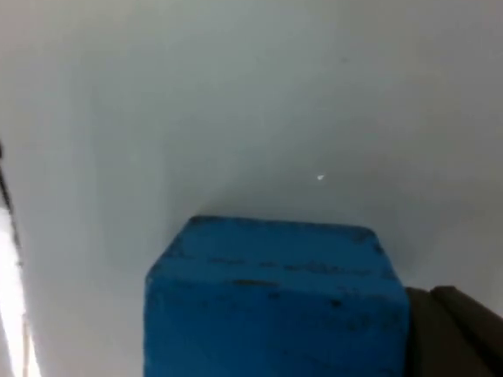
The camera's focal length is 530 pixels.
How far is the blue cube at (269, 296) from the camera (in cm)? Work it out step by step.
True span ~ 4.9 cm
Edge pixels: (145, 296), (405, 296)
Span in the image = 405 - 145 = 260 px
Distance = focal length * true span / span in the image = 530 * 4.9 / 260 = 10.0 cm
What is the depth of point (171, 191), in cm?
15.0
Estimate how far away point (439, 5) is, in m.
0.129
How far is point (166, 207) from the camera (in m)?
0.151
